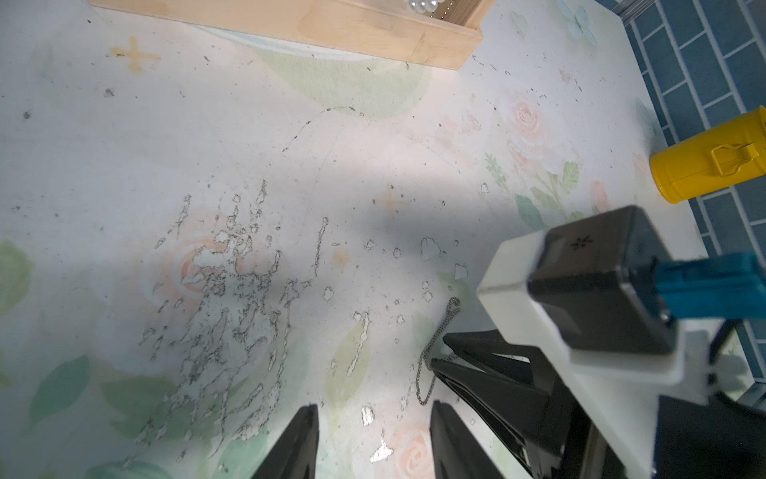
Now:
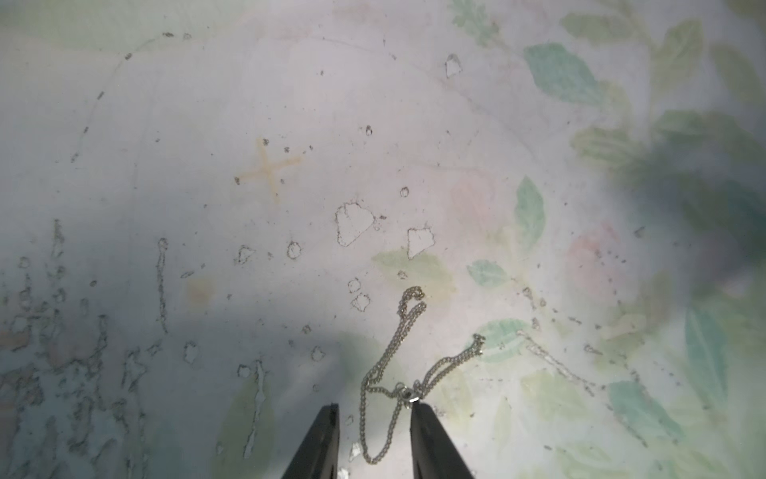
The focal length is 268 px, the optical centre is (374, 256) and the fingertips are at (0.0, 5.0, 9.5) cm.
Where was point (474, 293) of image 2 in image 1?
[484, 312]
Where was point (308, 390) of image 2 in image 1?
[391, 341]
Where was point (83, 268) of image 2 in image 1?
[274, 216]
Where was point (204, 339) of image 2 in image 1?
[337, 288]
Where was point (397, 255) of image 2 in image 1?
[448, 276]
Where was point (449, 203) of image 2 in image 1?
[476, 257]
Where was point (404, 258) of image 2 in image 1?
[452, 279]
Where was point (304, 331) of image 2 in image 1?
[395, 302]
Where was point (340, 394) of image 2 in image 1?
[409, 349]
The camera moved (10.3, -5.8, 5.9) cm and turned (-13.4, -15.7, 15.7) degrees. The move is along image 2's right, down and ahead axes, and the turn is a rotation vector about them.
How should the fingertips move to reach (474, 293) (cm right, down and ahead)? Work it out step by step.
In image 1: (484, 312)
Lens distortion: small
Without the rotation = (484, 312) rotated by (13.4, 15.7, -15.7) degrees = (586, 205)
Disparity in x = 586 − 474 = 112 px
Pixels from centre = 586 − 374 = 212 px
Depth = (focal length × move right − pixels from centre × move ahead) / disparity = (268 × 10.3 − 212 × 5.9) / 112 = (2760.4 − 1250.8) / 112 = 1509.6 / 112 = 13.5 cm
Right of the camera = (x − centre x) × depth / focal length = (474 − 374) × 13.5 / 268 = 5.0 cm
Down from the camera = (y − centre y) × depth / focal length = (293 − 256) × 13.5 / 268 = 1.9 cm
From the fingertips = (right, down, depth) − fingertips = (5.0, 1.9, 13.5) − (0.0, 5.0, 9.5) = (5.0, -3.1, 4.0) cm
Is that point where the fingertips would close? no
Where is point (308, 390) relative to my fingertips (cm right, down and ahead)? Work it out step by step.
In image 1: (391, 341)
Lens distortion: small
Without the rotation = (391, 341) rotated by (13.4, 15.7, -15.7) degrees = (480, 261)
Disparity in x = 480 − 308 = 172 px
Pixels from centre = 480 − 374 = 106 px
Depth = (focal length × move right − pixels from centre × move ahead) / disparity = (268 × 10.3 − 106 × 5.9) / 172 = (2760.4 − 625.4) / 172 = 2135 / 172 = 12.4 cm
Right of the camera ≈ -3.0 cm
Down from the camera ≈ 5.8 cm
From the fingertips = (right, down, depth) − fingertips = (-3.0, 5.8, 12.4) − (0.0, 5.0, 9.5) = (-3.0, 0.8, 2.9) cm
Is that point where the fingertips would close? no
